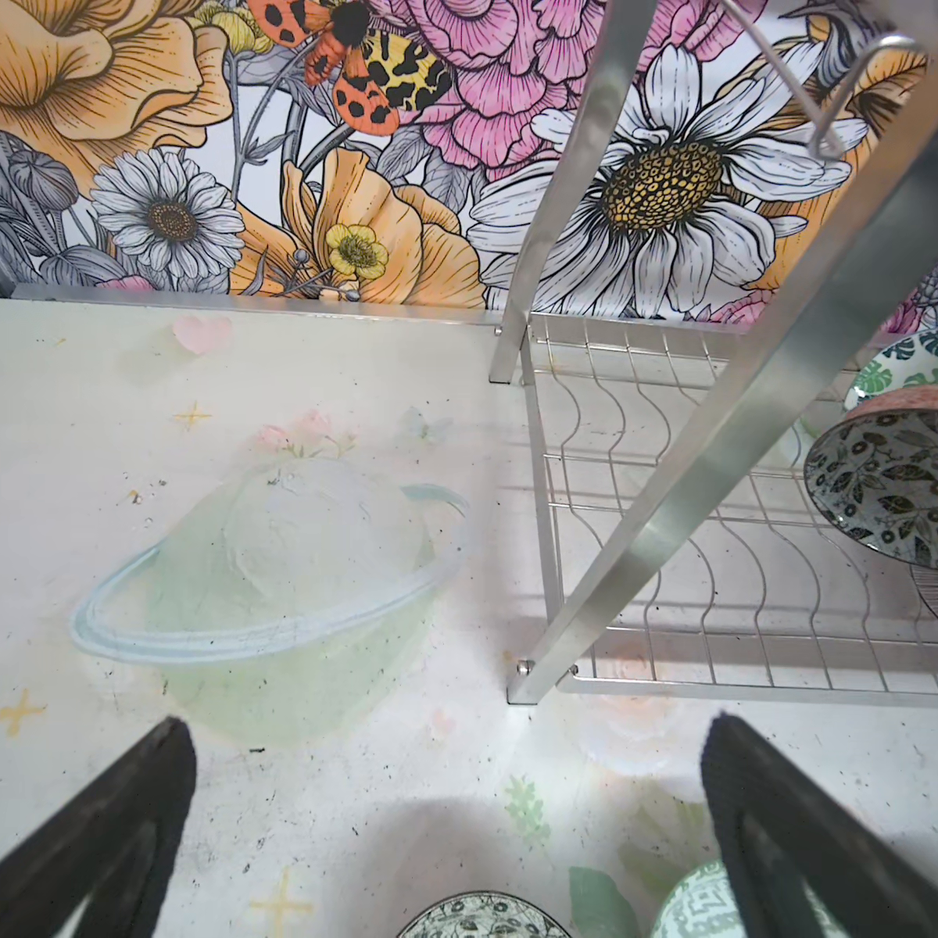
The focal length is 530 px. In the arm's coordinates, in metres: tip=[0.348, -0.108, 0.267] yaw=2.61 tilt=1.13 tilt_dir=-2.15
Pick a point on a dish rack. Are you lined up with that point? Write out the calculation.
Dish rack: at (679, 495)
Where the gripper would land if lowered straight down: (399, 847)
Offset right in the picture ≈ 0.072 m
Offset up in the picture ≈ 0.069 m
Picture right, in the arm's axes = (cos(yaw), sin(yaw)) = (cos(2.61), sin(2.61)) = (-0.862, 0.507)
Picture up, in the arm's axes = (-sin(yaw), cos(yaw)) = (-0.507, -0.862)
Move = offset right × picture right + offset up × picture up = 0.072 × (-0.862, 0.507) + 0.069 × (-0.507, -0.862) = (-0.097, -0.023) m
Goal = tip + move = (0.348, -0.108) + (-0.097, -0.023) = (0.251, -0.131) m
Distance to move = √((-0.097)² + (-0.023)²) = 0.100 m
Lined up (within 0.02 m)? 0.100 ≥ 0.02, so no
